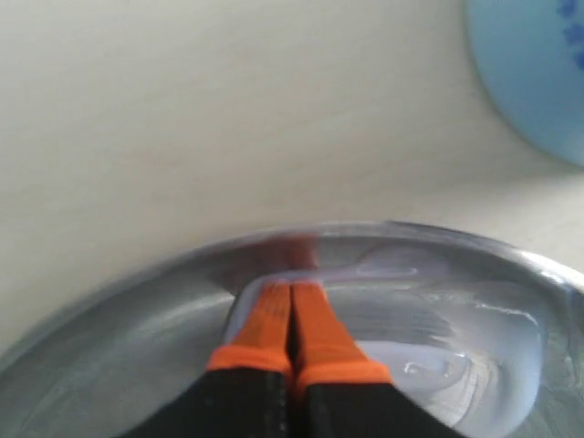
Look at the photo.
Q1. Where in the image do you see a plate, and how far from the camera (in mm)? Return JSON.
A1. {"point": [109, 365], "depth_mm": 122}

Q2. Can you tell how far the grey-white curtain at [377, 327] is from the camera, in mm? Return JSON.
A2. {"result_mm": null}

